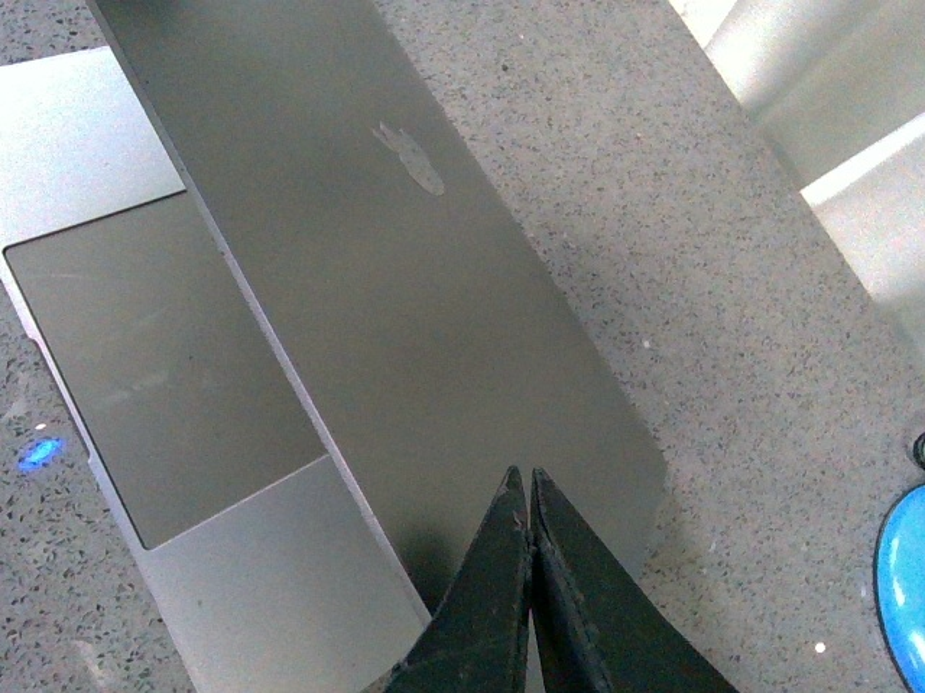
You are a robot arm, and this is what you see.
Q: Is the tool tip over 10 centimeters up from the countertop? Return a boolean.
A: true
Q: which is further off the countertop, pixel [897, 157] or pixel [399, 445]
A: Pixel [399, 445] is higher.
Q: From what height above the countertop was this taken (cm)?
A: It's 24.8 centimeters up.
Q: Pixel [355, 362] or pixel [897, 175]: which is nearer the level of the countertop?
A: It's pixel [897, 175].
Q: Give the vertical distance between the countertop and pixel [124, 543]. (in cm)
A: It's 0.0 centimeters up.
